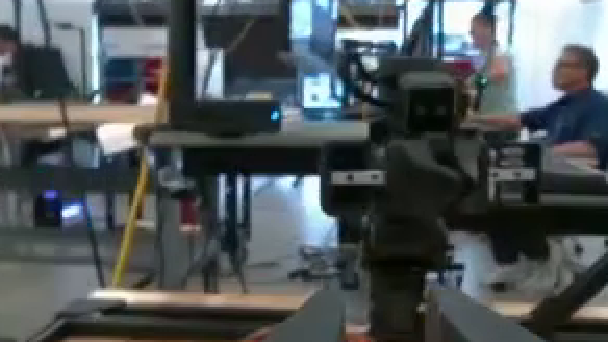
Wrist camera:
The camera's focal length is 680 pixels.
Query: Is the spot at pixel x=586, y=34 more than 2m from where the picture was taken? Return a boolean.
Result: True
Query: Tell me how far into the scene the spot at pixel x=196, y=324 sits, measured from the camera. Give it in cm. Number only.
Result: 75.2
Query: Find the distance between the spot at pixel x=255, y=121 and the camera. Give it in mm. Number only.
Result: 1060
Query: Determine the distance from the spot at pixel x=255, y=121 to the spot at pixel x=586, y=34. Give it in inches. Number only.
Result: 178.0
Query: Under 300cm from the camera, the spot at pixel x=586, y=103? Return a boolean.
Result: False
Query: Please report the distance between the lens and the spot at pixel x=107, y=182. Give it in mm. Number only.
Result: 3269
